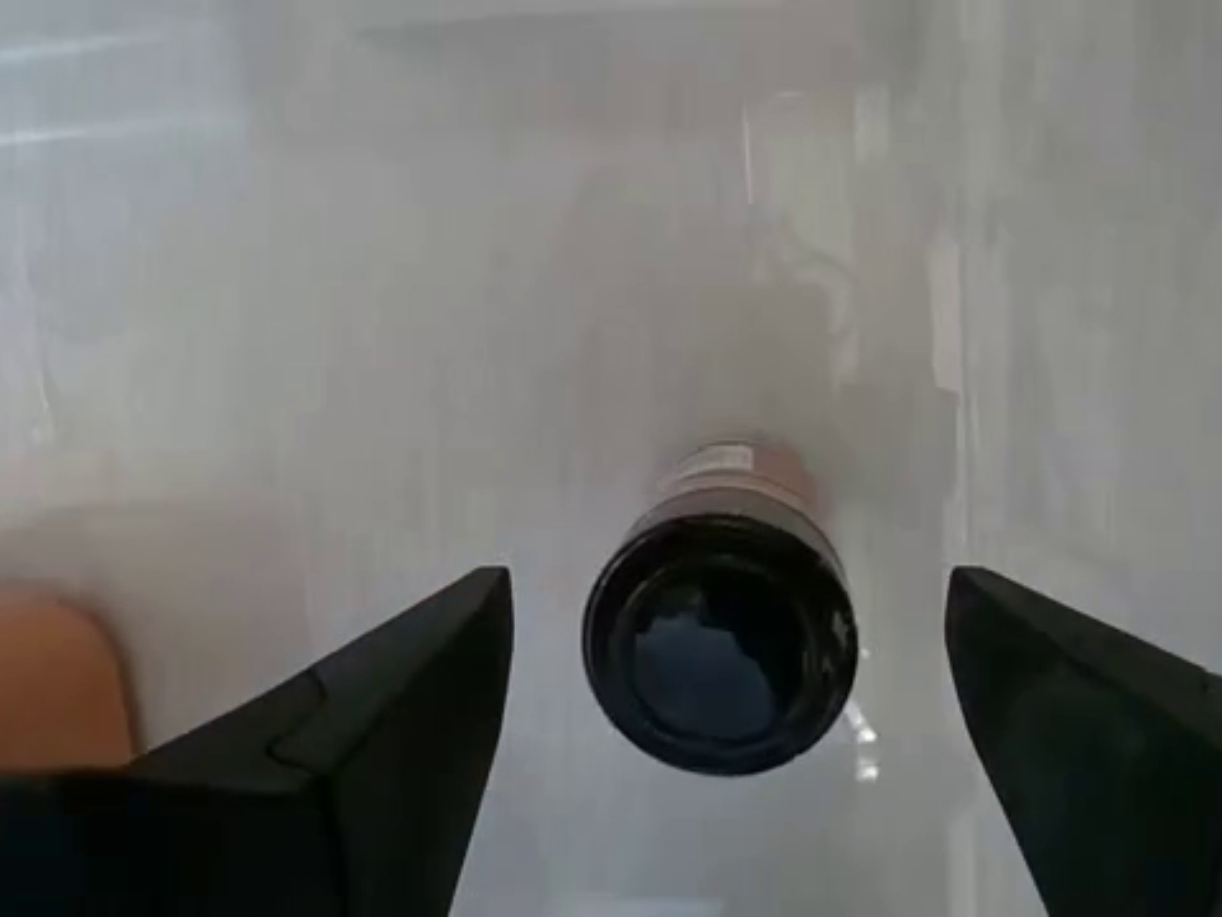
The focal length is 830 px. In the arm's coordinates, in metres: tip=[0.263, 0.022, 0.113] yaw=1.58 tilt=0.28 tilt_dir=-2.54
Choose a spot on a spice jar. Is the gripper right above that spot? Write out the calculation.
Spice jar: at (721, 648)
Spot straight below the gripper: (746, 577)
Offset right in the picture ≈ -0.003 m
Offset up in the picture ≈ -0.011 m
Picture right, in the arm's axes = (cos(yaw), sin(yaw)) = (cos(1.58), sin(1.58)) = (-0.009, 1.000)
Picture up, in the arm's axes = (-sin(yaw), cos(yaw)) = (-1.000, -0.009)
Move = offset right · picture right + offset up · picture up = -0.003 · (-0.009, 1.000) + (-0.011) · (-1.000, -0.009) = (0.011, -0.003) m
Target = tip + move = (0.263, 0.022) + (0.011, -0.003) = (0.274, 0.019) m
Length of the move = √(0.011² + (-0.003)²) = 0.011 m
Lined up (within 0.02 m)? 0.011 < 0.02, so yes
